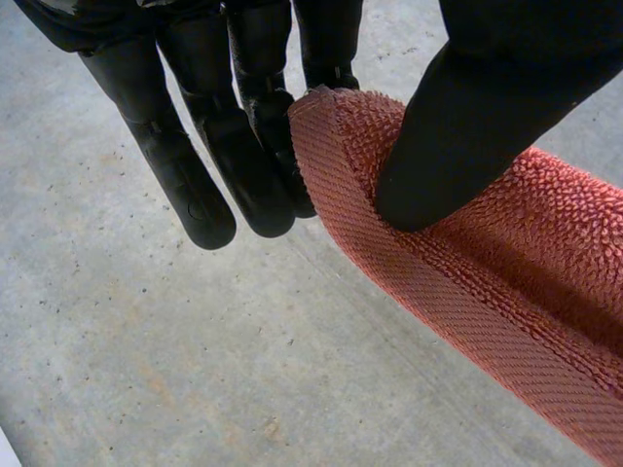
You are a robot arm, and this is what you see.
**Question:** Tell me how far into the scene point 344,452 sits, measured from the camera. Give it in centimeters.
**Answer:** 60.2

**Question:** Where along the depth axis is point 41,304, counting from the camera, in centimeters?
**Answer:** 69.5

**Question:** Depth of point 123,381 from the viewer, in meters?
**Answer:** 0.643

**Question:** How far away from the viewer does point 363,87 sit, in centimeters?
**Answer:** 89.3

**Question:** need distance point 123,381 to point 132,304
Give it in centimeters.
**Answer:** 13.4

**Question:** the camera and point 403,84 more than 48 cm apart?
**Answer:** yes

